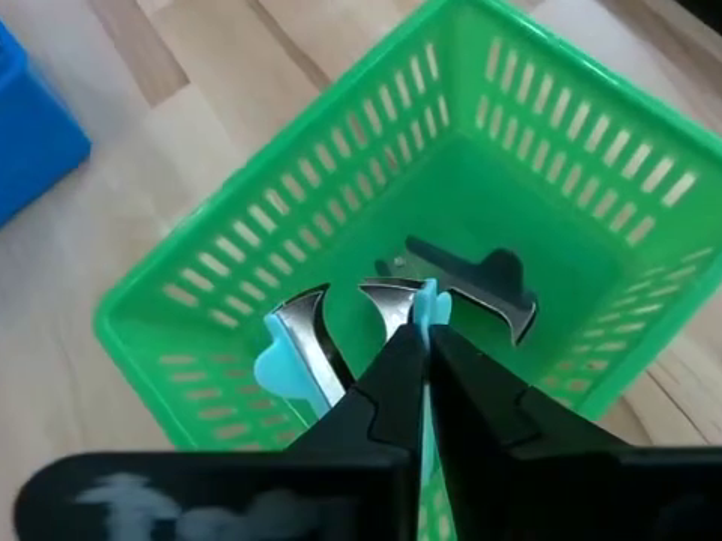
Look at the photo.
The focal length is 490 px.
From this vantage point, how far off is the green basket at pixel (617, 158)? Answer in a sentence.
The distance between the lens and the green basket at pixel (617, 158) is 14.3 cm.
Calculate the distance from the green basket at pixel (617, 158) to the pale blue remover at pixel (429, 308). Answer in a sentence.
Between the green basket at pixel (617, 158) and the pale blue remover at pixel (429, 308), the distance is 7.7 cm.
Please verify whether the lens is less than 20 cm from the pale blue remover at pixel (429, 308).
Yes.
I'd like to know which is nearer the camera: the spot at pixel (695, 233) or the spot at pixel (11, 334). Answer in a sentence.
In the depth comparison of the spot at pixel (695, 233) and the spot at pixel (11, 334), the closer one is the spot at pixel (695, 233).
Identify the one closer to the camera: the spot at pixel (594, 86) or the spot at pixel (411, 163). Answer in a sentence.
Looking at the spot at pixel (594, 86) and the spot at pixel (411, 163), what sits nearer the lens is the spot at pixel (594, 86).
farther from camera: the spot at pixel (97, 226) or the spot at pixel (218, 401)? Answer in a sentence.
Of the spot at pixel (97, 226) and the spot at pixel (218, 401), the camera is farther from the spot at pixel (97, 226).
